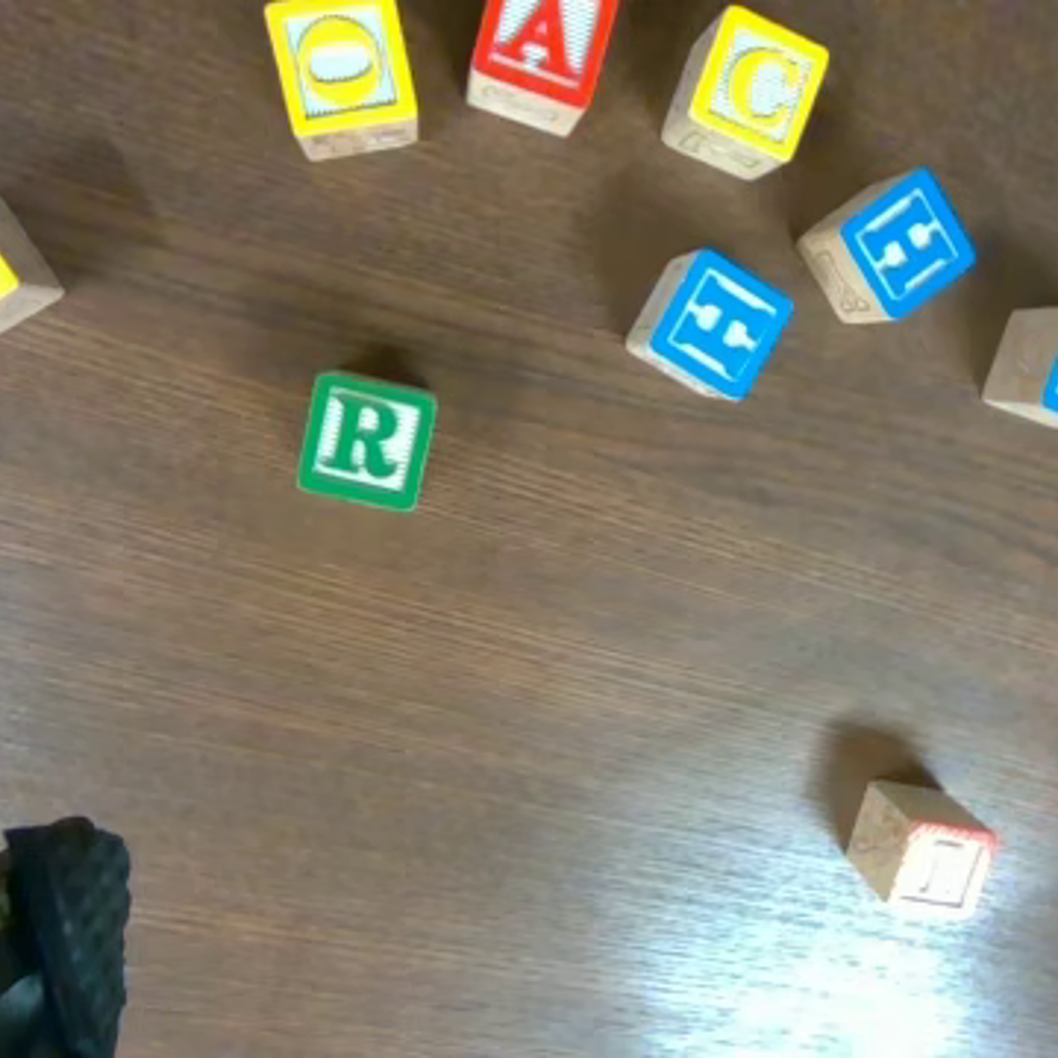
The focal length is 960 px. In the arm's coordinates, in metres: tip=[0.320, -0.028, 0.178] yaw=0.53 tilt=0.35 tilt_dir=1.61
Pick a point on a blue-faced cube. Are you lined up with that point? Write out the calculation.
Blue-faced cube: pixel (891, 248)
Spot straight below the gripper: (480, 549)
Offset right in the image ≈ 0.108 m
Offset up in the image ≈ 0.085 m
Image right, in the arm's axes = (cos(yaw), sin(yaw)) = (cos(0.53), sin(0.53)) = (0.863, 0.506)
Image up, in the arm's axes = (-sin(yaw), cos(yaw)) = (-0.506, 0.863)
Move = offset right · image right + offset up · image up = 0.108 · (0.863, 0.506) + 0.085 · (-0.506, 0.863) = (0.050, 0.128) m
New position = tip + move = (0.320, -0.028) + (0.050, 0.128) = (0.370, 0.100) m
Distance to move = √(0.050² + 0.128²) = 0.137 m
Lined up (within 0.02 m)? 0.137 ≥ 0.02, so no
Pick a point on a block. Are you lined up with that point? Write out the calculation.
Block: pixel (753, 69)
Spot straight below the gripper: (480, 549)
Offset right in the image ≈ 0.067 m
Offset up in the image ≈ 0.128 m
Image right, in the arm's axes = (cos(yaw), sin(yaw)) = (cos(0.53), sin(0.53)) = (0.863, 0.506)
Image up, in the arm's axes = (-sin(yaw), cos(yaw)) = (-0.506, 0.863)
Move = offset right · image right + offset up · image up = 0.067 · (0.863, 0.506) + 0.128 · (-0.506, 0.863) = (-0.007, 0.144) m
New position = tip + move = (0.320, -0.028) + (-0.007, 0.144) = (0.313, 0.116) m
Distance to move = √((-0.007)² + 0.144²) = 0.144 m
Lined up (within 0.02 m)? 0.144 ≥ 0.02, so no
